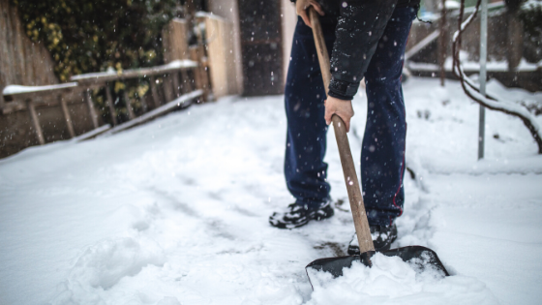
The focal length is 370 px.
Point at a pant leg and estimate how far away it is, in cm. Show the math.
Position in the image: (386, 124)
Edges: (380, 225), (398, 8)
Span in the image = √((398 − 380)² + (225 − 8)²) = 218 px
Real span ≈ 77.8 cm
Distance from the camera = focal length × real span / span in the image = 370 × 77.8 / 218 = 132.0 cm
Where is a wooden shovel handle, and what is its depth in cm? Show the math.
Position in the image: (342, 143)
Edges: (311, 6), (367, 250)
Span in the image = √((367 − 311)² + (250 − 6)²) = 250 px
Real span ≈ 81.5 cm
Distance from the camera = focal length × real span / span in the image = 370 × 81.5 / 250 = 120.6 cm
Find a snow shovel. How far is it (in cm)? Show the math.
Position in the image: (356, 197)
Edges: (310, 9), (370, 266)
Span in the image = √((370 − 310)² + (266 − 9)²) = 264 px
Real span ≈ 82.7 cm
Distance from the camera = focal length × real span / span in the image = 370 × 82.7 / 264 = 115.9 cm
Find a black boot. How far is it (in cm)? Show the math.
Position in the image: (300, 215)
Edges: (269, 222), (332, 208)
Span in the image = √((332 − 269)² + (222 − 208)²) = 65 px
Real span ≈ 27.6 cm
Distance from the camera = focal length × real span / span in the image = 370 × 27.6 / 65 = 157.1 cm
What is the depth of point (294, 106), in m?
1.502
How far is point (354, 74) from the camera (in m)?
1.156
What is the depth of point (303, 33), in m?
1.444
